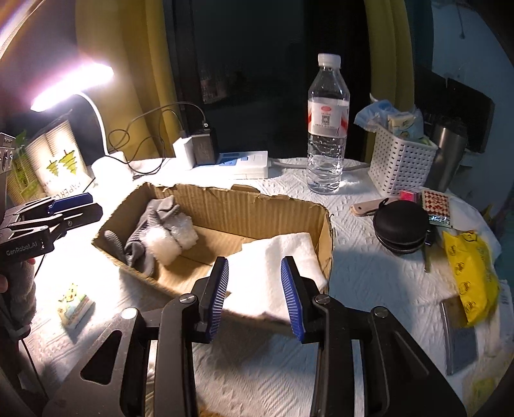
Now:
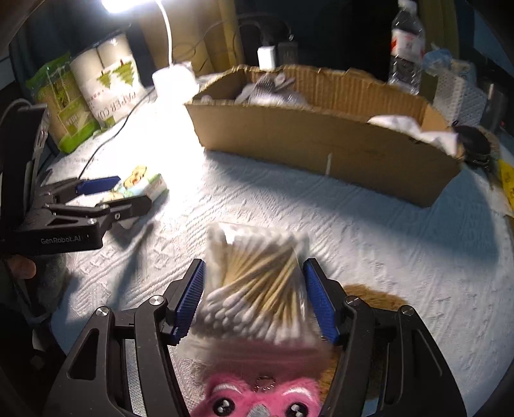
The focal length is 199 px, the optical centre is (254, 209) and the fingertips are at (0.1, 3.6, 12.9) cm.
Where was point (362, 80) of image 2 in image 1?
[248, 194]
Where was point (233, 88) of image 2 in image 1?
[141, 203]
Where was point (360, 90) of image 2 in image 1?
[247, 205]
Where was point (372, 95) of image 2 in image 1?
[260, 209]
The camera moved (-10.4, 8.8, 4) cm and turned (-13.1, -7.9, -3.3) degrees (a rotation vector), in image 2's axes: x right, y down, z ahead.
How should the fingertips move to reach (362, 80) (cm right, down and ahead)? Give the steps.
Match in image 1: (248, 194)
Lens distortion: too large to triangulate
Estimated depth: about 17.2 cm
Right of the camera: about 12.9 cm
Down from the camera: about -15.3 cm
From the fingertips = (right, down, depth) - fingertips = (12.9, -15.3, 17.2) - (0.1, 3.6, 12.9) = (12.8, -18.9, 4.3) cm
Between the fingers? no
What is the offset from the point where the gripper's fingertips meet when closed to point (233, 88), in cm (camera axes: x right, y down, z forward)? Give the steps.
Match in image 1: (141, 203)
Lens distortion: too large to triangulate
Estimated depth: about 23.1 cm
Right of the camera: about -2.8 cm
Down from the camera: about -16.4 cm
From the fingertips = (right, down, depth) - fingertips = (-2.8, -16.4, 23.1) - (0.1, 3.6, 12.9) = (-2.9, -20.0, 10.2) cm
Between the fingers? no
